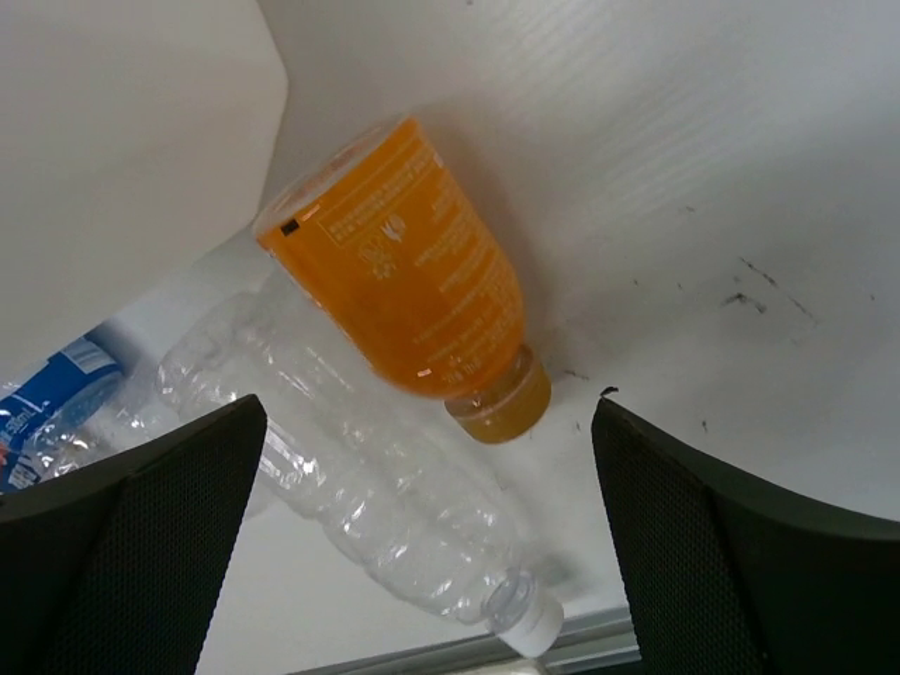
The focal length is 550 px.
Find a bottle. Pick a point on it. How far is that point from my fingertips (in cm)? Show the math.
Where the fingertips would meet: pixel (427, 407), depth: about 14.9 cm
Bottle: pixel (380, 235), depth: about 15.3 cm
Ahead = object depth - fingertip depth = 15.3 - 14.9 = 0.4 cm
Right of the fingertips: about -1.3 cm
Down from the fingertips: about -4.7 cm
Distance = sqrt(ahead^2 + right^2 + down^2) = sqrt(0.4^2 + (-1.3)^2 + (-4.7)^2) = 4.9 cm
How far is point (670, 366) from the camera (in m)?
0.216
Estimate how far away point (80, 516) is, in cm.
7.7
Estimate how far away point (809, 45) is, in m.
0.159
